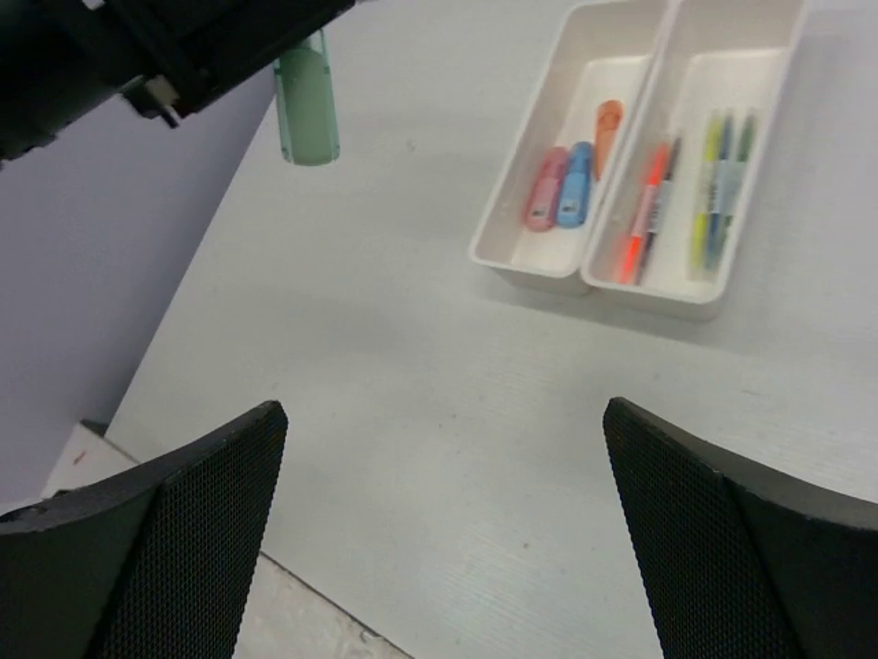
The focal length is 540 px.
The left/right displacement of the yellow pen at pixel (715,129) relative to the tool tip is 22 centimetres to the right.
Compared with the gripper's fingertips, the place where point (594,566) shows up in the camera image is lower.
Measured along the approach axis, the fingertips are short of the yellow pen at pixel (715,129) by 33 centimetres.
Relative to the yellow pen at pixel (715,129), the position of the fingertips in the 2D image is lower.
